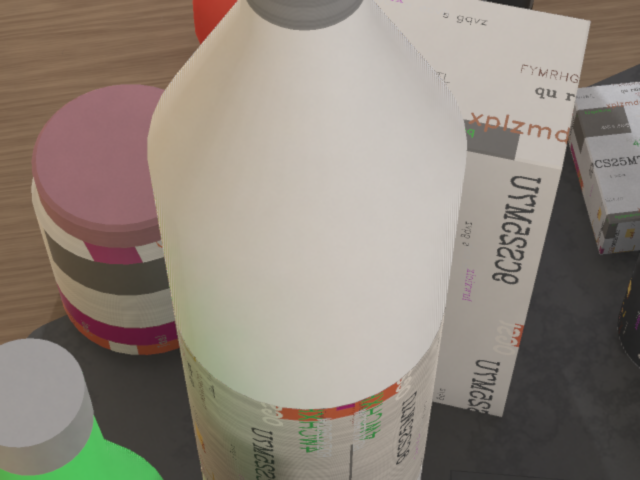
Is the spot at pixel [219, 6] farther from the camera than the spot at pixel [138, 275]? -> yes
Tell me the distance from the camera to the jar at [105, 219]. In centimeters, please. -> 54.0
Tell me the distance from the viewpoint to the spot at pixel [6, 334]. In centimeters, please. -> 62.9
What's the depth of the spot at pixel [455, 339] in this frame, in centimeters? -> 56.0
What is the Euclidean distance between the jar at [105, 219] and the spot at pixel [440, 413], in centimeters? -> 16.8
